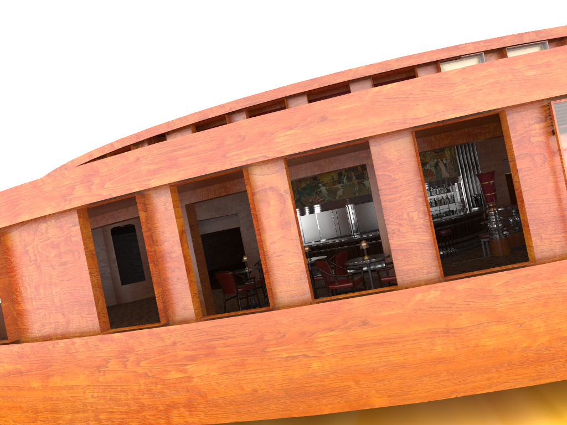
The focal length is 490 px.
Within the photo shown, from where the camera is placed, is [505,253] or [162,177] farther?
[505,253]

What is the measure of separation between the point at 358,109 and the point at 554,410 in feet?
11.5

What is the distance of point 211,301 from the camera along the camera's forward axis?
830 centimetres

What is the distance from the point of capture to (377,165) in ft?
15.7

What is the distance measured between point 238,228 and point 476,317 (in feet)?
85.2

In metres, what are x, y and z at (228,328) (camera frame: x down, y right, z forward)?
(1.10, -0.56, 4.97)

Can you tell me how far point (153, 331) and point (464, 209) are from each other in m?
13.7

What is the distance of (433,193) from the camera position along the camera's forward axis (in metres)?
16.9

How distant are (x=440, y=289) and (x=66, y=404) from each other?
14.7 feet

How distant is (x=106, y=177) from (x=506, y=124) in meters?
4.09

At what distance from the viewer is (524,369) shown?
4.46m

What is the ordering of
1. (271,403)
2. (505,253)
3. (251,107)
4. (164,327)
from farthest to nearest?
(505,253) → (251,107) → (164,327) → (271,403)

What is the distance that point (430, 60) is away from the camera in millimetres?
7217

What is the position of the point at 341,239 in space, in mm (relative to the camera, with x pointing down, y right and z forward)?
(571, 1648, 13986)

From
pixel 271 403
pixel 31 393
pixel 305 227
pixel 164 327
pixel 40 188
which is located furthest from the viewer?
pixel 305 227

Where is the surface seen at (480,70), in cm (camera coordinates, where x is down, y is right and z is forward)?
(-136, 179, 446)

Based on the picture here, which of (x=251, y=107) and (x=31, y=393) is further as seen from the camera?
(x=251, y=107)

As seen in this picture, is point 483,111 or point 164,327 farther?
point 164,327

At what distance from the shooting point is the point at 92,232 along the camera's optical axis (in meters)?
14.9

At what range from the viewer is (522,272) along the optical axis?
4447 millimetres

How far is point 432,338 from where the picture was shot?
4.55 m

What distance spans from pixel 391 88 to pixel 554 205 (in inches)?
75.1

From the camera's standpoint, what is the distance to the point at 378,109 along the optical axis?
4.57 m
